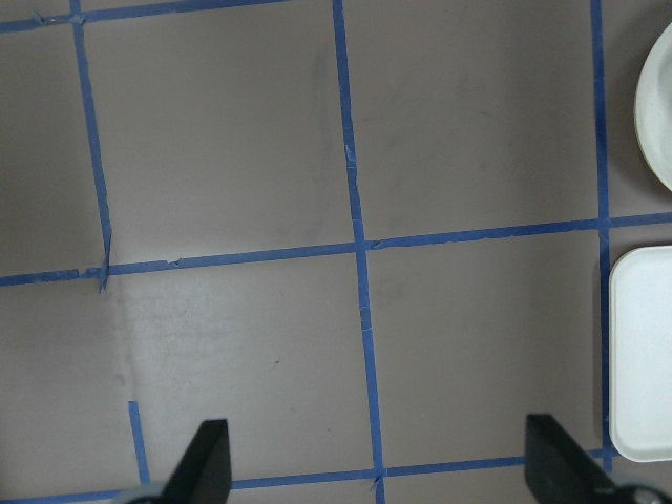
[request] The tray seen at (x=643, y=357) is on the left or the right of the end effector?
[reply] Right, that's it.
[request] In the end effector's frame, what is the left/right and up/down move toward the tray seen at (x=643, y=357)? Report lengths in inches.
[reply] Move 11.7 in right and 3.4 in down.
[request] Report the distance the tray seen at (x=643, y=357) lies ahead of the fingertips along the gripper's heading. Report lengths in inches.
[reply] That'd be 12.9 in.
